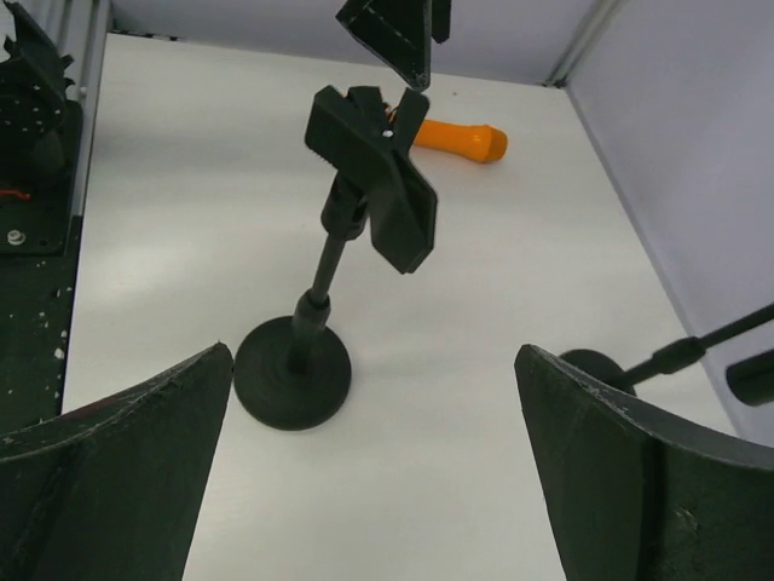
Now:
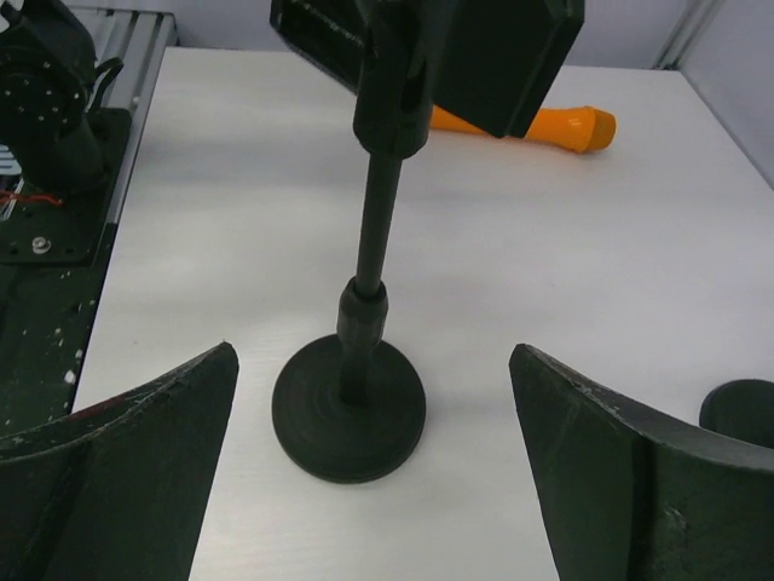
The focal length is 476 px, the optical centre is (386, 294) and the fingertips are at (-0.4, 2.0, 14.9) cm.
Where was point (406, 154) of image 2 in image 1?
[352, 239]
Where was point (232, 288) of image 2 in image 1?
[193, 274]
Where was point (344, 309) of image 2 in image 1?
[299, 312]
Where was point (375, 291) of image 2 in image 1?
[324, 300]
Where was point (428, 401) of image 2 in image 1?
[353, 365]
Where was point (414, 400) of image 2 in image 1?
[342, 366]
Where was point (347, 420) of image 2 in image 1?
[292, 384]
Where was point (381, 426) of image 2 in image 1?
[318, 387]
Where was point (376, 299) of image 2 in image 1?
[324, 306]
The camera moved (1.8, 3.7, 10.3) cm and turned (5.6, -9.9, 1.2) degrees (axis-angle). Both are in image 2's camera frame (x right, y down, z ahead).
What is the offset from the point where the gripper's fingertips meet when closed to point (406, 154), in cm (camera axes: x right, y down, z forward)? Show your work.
Same point in image 1: (352, 239)
Lens distortion: small
Without the rotation = (352, 239) rotated by (-5.6, 9.9, -1.2) degrees = (434, 286)
Shift in y = 286 - 154 = 132 px
Pixels from centre = 286 - 294 = -8 px
Depth = (focal length · move down - pixels from centre · move ahead) / shift = (476 · 3.7 - (-8) · 10.3) / 132 = (1761.2 - (-82.4)) / 132 = 1843.6 / 132 = 14.0 cm
Right of the camera = (x - centre x) · depth / focal length = (406 - 386) · 14.0 / 476 = 0.6 cm
Down from the camera = (y - centre y) · depth / focal length = (154 - 294) · 14.0 / 476 = -4.1 cm
From the fingertips = (right, down, depth) - fingertips = (0.6, -4.1, 14.0) - (-0.4, 2.0, 14.9) = (1.0, -6.1, -0.9) cm
Is that point where the fingertips would close? no
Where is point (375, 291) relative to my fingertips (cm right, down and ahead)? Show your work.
Same point in image 1: (324, 300)
Lens distortion: small
Without the rotation = (324, 300) rotated by (-5.6, 9.9, -1.2) degrees = (407, 347)
Shift in y = 347 - 291 = 56 px
Pixels from centre = 347 - 294 = 53 px
Depth = (focal length · move down - pixels from centre · move ahead) / shift = (476 · 3.7 - 53 · 10.3) / 56 = (1761.2 - 545.9) / 56 = 1215.3 / 56 = 21.7 cm
Right of the camera = (x - centre x) · depth / focal length = (375 - 386) · 21.7 / 476 = -0.5 cm
Down from the camera = (y - centre y) · depth / focal length = (291 - 294) · 21.7 / 476 = -0.1 cm
From the fingertips = (right, down, depth) - fingertips = (-0.5, -0.1, 21.7) - (-0.4, 2.0, 14.9) = (-0.1, -2.1, 6.8) cm
Is that point where the fingertips would close? no
